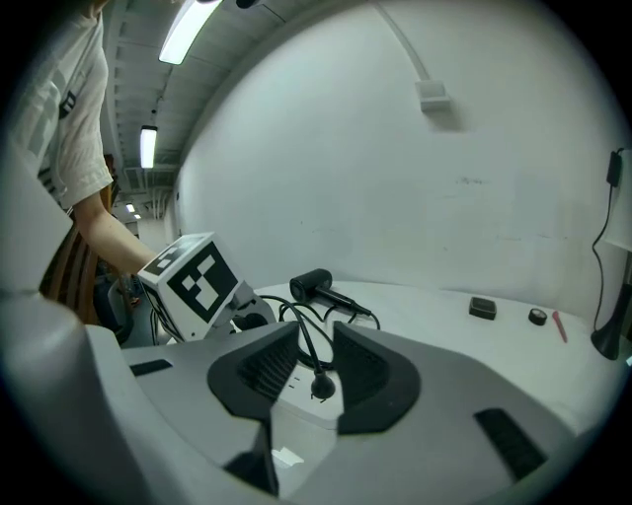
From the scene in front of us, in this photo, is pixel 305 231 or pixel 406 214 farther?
pixel 305 231

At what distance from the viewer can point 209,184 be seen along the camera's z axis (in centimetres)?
116.2

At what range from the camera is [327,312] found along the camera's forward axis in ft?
1.102

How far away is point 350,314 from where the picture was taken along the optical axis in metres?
0.320

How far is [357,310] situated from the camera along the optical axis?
0.999 ft

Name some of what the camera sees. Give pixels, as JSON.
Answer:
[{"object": "black plug", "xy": [322, 389]}]

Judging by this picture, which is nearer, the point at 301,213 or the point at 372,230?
the point at 372,230

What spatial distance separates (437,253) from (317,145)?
0.555 metres

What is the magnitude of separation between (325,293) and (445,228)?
376 mm

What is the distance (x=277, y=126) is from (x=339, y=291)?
78.2 centimetres

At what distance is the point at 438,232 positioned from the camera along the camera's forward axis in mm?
346

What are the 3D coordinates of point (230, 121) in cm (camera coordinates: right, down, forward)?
(-64.6, -97.5, 82.4)

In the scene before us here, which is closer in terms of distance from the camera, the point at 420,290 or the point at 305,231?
the point at 420,290

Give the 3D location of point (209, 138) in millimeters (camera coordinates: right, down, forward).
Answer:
(-1046, -1106, 1075)

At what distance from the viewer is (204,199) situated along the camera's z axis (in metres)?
1.288

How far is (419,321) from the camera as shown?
0.259 m

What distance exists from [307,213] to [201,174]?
153.4 cm

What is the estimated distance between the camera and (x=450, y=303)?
289 millimetres
